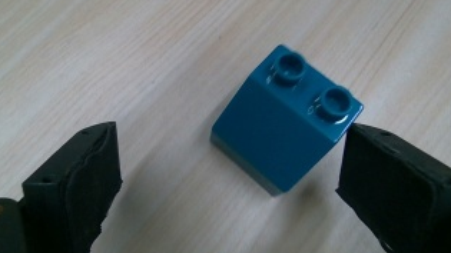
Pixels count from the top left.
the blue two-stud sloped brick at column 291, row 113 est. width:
0.040 m
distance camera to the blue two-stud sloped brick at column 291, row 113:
0.094 m
